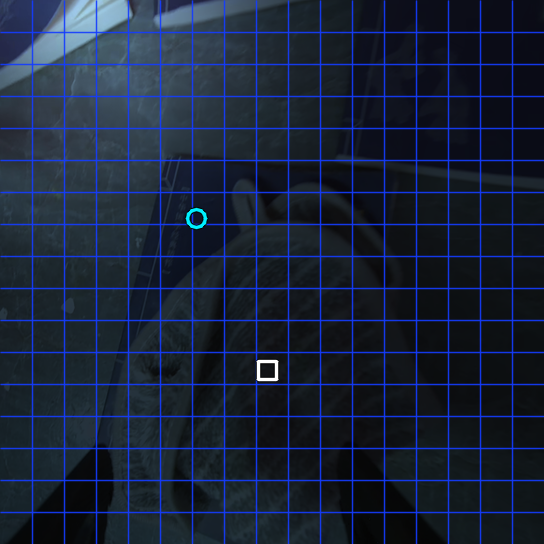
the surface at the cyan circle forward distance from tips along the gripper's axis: 12.4 cm
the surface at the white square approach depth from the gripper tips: 4.4 cm
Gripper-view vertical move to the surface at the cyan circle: up
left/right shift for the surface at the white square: right by 1.7 cm
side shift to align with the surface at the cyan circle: left by 1.7 cm
